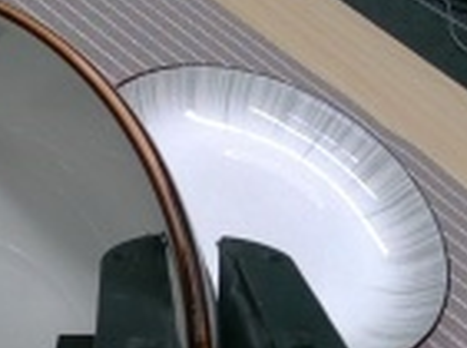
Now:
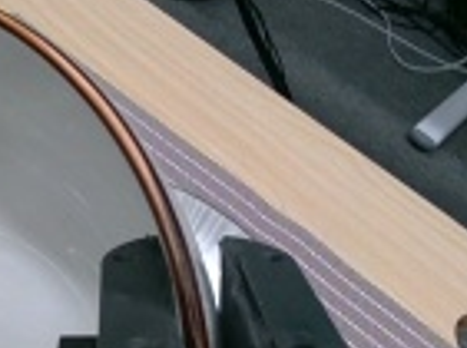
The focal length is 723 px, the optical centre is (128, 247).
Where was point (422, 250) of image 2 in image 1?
out of view
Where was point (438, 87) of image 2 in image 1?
out of view
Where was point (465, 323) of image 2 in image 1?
out of view
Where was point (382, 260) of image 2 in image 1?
out of view
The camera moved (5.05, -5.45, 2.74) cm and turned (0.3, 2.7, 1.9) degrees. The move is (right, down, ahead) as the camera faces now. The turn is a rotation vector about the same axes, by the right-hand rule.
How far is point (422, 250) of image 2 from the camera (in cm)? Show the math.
Same point in image 1: out of view, so can't triangulate
Depth ≈ 44.9 cm
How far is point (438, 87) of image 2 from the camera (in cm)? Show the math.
Same point in image 1: out of view, so can't triangulate
Depth ≈ 190.7 cm
